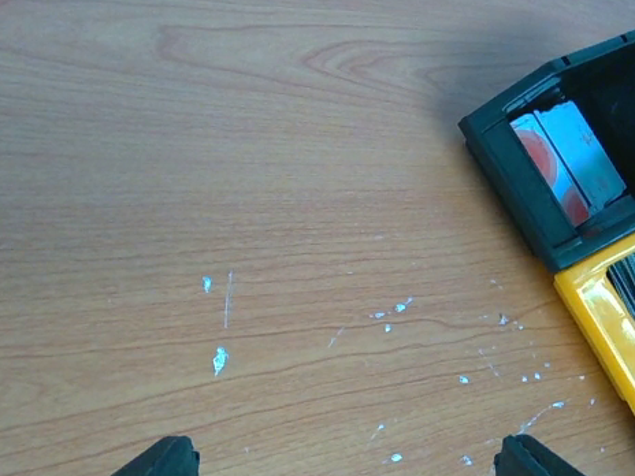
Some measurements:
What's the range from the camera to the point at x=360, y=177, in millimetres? Estimated at 337 mm.
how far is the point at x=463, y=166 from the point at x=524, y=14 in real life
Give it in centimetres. My estimate is 20.8 cm.
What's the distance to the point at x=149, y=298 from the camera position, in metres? About 0.253 m from the camera.
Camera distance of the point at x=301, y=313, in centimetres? I'd estimate 28.5 cm.
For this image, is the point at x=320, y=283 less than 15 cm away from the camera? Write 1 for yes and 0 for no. 0
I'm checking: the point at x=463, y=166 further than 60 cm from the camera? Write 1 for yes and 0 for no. 0
